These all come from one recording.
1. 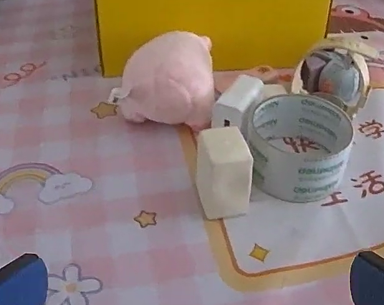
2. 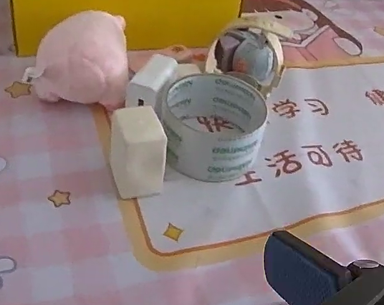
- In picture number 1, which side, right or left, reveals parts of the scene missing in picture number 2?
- left
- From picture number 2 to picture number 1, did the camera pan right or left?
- left
